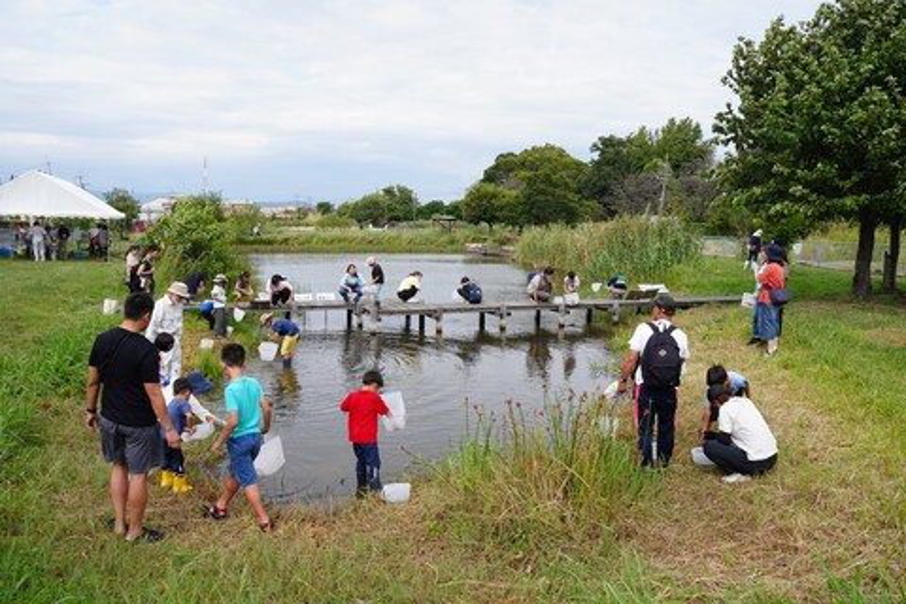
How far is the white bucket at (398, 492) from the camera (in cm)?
648.0
